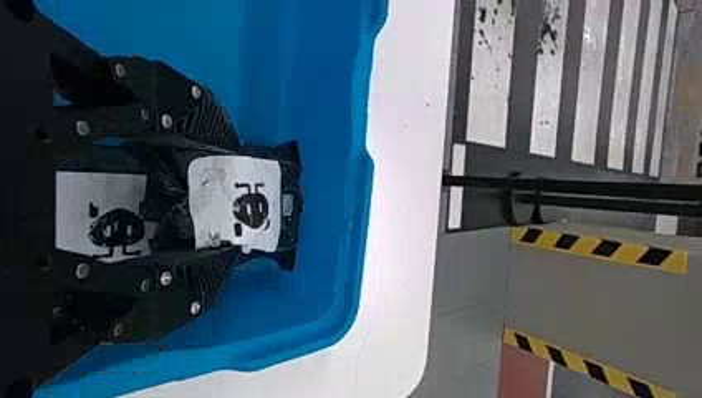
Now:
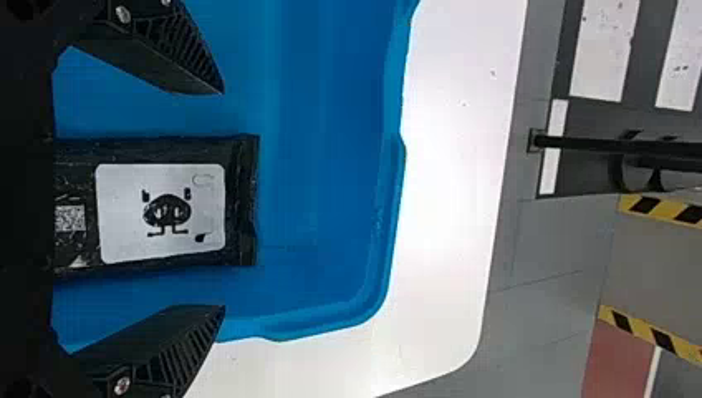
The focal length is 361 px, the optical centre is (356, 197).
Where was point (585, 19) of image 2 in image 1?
[473, 78]
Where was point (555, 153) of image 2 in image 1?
[459, 191]
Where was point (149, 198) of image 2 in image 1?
[98, 213]
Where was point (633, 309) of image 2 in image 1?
[531, 330]
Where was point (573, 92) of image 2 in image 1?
[469, 137]
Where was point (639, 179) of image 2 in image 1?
[525, 213]
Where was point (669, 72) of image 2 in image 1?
[536, 125]
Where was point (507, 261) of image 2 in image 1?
hidden
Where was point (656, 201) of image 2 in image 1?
[539, 232]
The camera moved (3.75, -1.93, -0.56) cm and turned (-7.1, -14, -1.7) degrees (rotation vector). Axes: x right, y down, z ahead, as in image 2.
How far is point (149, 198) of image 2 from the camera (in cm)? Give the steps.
Same point in image 1: (98, 213)
Lens distortion: small
Corrected for the turn = (98, 213) rotated by (7.1, 14, 1.7) degrees = (213, 163)
Parallax in x = 213 - 149 = 64 px
Pixels from centre = 213 - 356 = -143 px
Depth = (focal length * move right - pixels from centre * move ahead) / parallax = (361 * 3.75 - (-143) * (-0.56)) / 64 = (1353.75 - 80.08) / 64 = 1273.67 / 64 = 19.9 cm
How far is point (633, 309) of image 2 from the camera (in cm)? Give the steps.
Same point in image 1: (531, 330)
Lens distortion: small
Corrected for the turn = (531, 330) rotated by (7.1, 14, 1.7) degrees = (642, 305)
Parallax in x = 642 - 633 = 9 px, too small to triangulate
Depth ~ 186.9 cm
